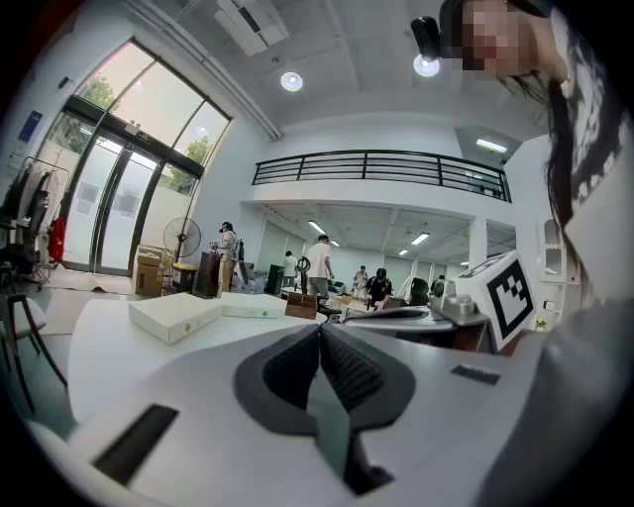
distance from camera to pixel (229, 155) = 305.0 centimetres
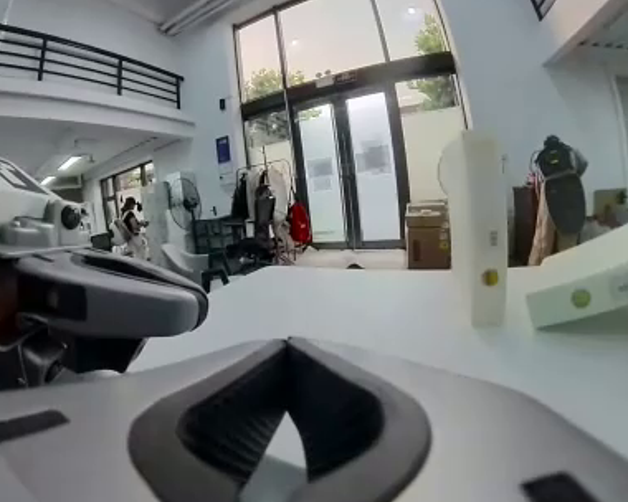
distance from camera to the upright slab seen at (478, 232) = 35.3 centimetres
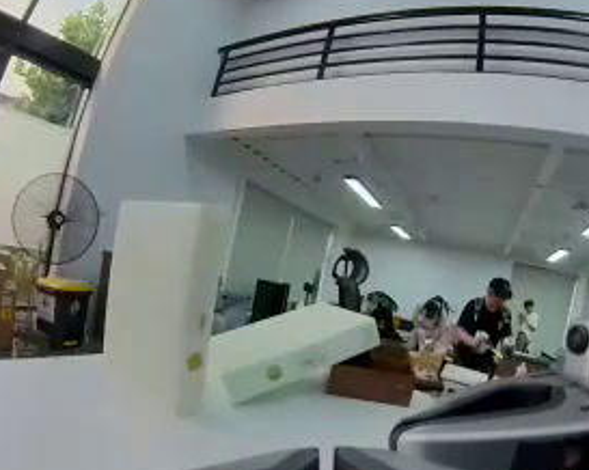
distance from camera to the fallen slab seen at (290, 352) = 54.3 centimetres
